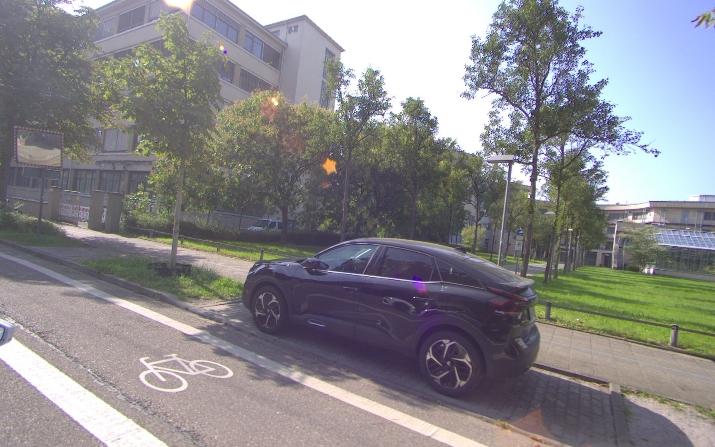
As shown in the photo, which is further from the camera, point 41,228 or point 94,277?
point 41,228

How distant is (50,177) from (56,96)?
12.7 ft

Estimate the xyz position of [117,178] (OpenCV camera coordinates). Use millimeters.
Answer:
(-24205, -5312, 36795)

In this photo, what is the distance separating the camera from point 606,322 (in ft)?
26.5

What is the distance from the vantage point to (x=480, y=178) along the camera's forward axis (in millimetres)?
27303

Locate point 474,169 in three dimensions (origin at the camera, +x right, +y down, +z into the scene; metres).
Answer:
(8.95, -4.80, 28.56)

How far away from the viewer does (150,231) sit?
55.4ft

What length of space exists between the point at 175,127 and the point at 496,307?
6.86 metres

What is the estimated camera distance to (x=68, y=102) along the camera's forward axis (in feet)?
54.8

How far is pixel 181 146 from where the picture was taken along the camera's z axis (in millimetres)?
7937

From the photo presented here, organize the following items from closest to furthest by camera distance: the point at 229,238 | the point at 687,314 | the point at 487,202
the point at 687,314 → the point at 229,238 → the point at 487,202

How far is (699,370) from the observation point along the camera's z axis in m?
5.77

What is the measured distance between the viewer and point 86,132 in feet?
51.5

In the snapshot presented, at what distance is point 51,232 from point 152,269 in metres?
8.57

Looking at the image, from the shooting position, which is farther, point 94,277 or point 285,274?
point 94,277

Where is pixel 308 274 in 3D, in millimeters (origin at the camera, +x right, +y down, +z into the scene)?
(-685, 526, 4924)

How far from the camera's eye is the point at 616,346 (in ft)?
21.9

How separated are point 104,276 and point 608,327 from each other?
10.5m

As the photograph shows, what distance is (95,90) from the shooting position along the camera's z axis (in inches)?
289

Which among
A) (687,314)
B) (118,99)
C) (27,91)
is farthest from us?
(27,91)

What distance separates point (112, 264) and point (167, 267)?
1.20m

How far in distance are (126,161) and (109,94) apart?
1278 inches

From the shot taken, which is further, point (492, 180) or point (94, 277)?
point (492, 180)
